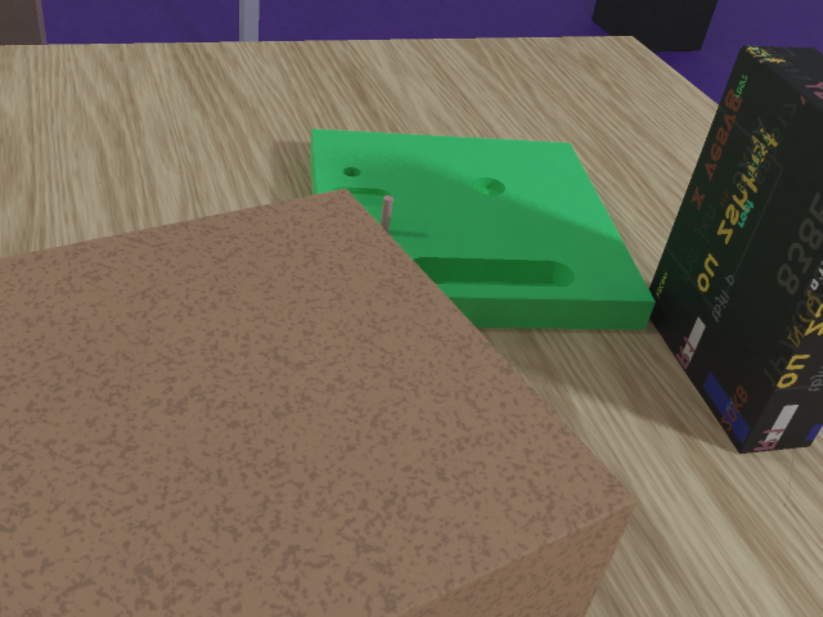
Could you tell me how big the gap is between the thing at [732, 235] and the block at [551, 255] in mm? ~5 mm
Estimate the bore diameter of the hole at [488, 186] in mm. ~21 mm
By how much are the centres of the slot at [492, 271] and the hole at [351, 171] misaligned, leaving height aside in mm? ~117 mm
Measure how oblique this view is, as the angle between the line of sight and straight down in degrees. ~51 deg
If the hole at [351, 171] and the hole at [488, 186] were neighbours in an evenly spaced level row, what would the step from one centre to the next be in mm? ~83 mm
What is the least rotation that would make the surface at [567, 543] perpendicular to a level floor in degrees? ~0 deg
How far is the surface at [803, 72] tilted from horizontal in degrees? ~0 deg
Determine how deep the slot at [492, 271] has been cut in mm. ~15 mm
